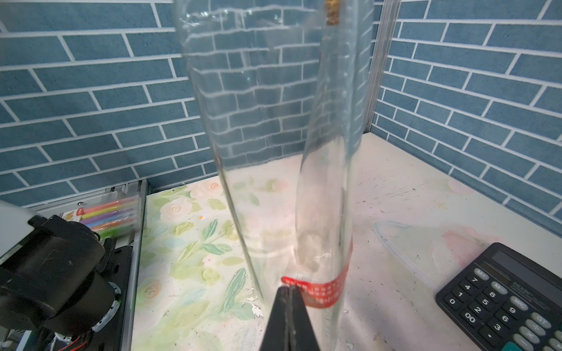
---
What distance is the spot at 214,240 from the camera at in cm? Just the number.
37.5
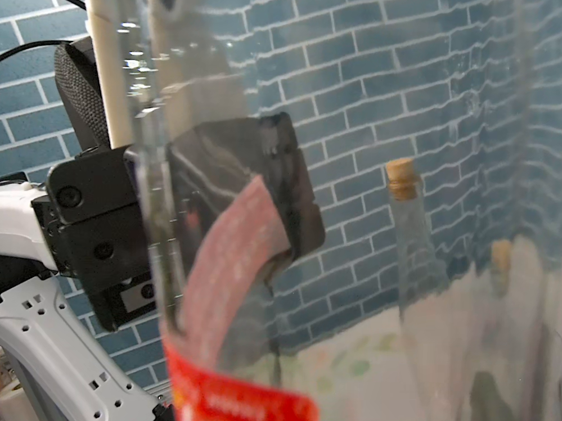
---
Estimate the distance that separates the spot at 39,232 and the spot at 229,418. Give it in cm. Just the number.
36.5
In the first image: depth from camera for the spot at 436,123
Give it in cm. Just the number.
55.7
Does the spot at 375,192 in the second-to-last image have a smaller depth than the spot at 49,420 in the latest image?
yes
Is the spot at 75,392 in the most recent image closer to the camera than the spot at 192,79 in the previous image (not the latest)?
no
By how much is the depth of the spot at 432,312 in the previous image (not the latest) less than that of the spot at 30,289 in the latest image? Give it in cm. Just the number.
16.8
